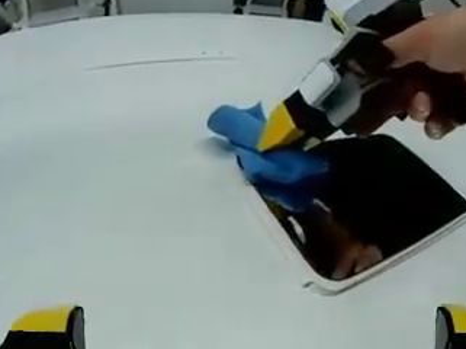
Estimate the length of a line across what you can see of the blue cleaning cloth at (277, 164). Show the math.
Real size ≈ 12.9 cm
Edge pixels: (215, 111), (314, 196)
Size in the image = √((314 − 215)² + (196 − 111)²) = 130 px
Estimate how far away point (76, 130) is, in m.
0.33
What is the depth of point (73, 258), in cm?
19.9
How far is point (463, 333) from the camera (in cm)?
7.5
